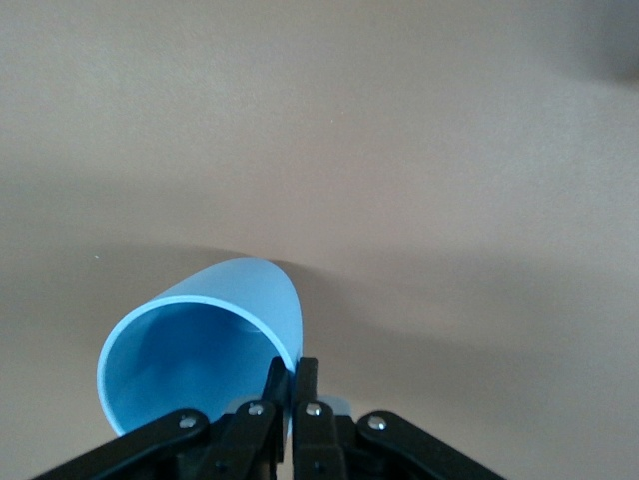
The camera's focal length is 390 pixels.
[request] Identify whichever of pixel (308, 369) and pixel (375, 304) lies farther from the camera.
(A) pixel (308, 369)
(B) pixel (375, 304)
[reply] (B)
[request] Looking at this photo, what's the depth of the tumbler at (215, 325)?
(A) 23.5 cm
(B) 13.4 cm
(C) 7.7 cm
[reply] (A)
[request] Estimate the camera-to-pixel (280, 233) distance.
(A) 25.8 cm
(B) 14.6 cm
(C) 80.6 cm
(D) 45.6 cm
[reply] (A)
